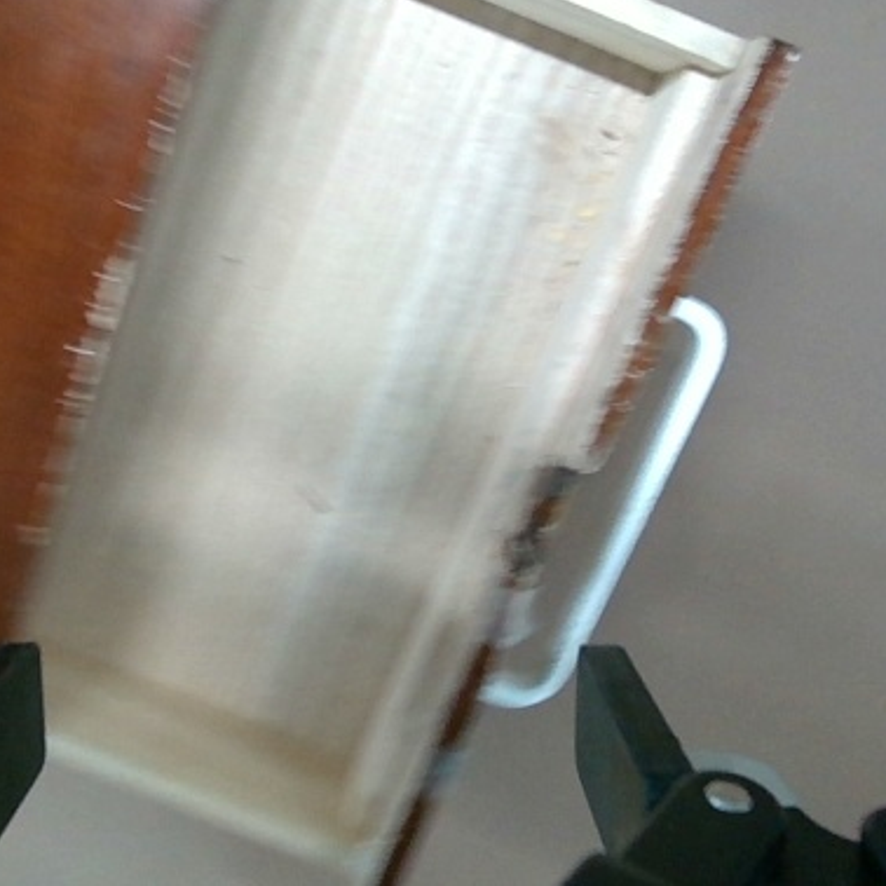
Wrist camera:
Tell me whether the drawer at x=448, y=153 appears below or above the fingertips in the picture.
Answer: above
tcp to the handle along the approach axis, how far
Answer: 160 millimetres
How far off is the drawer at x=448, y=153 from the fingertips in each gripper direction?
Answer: right: 39 millimetres, then up: 113 millimetres, then forward: 183 millimetres
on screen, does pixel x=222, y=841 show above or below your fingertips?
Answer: below
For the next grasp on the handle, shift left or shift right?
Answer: right
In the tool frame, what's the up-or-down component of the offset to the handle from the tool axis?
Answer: up: 21 millimetres
